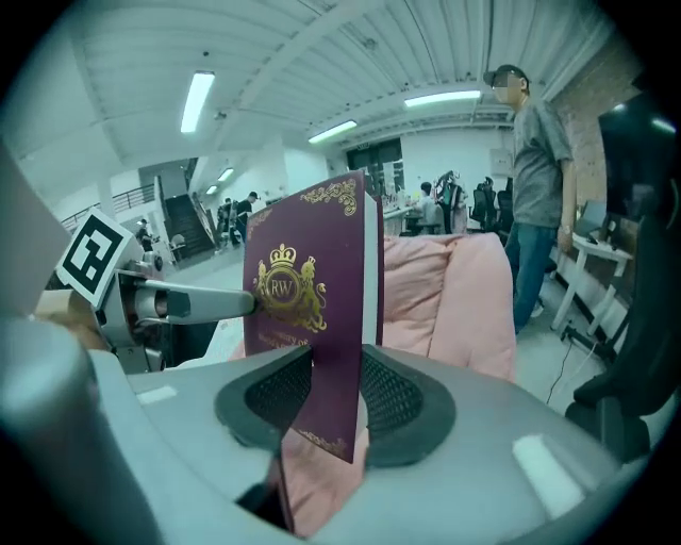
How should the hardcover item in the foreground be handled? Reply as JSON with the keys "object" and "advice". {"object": "book", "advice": "Grip it firmly but gently by the covers, keep it closed, and avoid scratching the gold decoration."}
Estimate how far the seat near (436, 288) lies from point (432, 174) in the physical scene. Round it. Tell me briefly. Roughly 4.5 m in a straight line.
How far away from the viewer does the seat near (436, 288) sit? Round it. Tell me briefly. Its depth is about 0.4 m.
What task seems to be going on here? Robotic grippers appear to be holding and moving a hardcover book.
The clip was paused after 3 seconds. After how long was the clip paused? The clip was paused after 3 seconds.
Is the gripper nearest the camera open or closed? Partly closed, around an object
